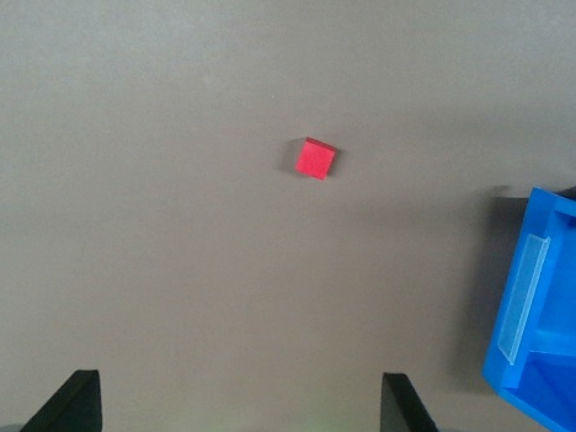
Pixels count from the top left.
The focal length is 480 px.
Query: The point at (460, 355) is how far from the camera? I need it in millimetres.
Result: 637 millimeters
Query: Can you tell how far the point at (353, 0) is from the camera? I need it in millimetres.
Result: 518 millimeters
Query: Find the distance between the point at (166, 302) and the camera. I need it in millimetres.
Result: 642 millimeters
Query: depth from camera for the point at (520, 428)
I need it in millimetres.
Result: 667 millimeters
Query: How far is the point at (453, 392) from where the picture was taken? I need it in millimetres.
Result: 655 millimeters
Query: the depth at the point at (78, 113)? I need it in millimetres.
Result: 573 millimeters
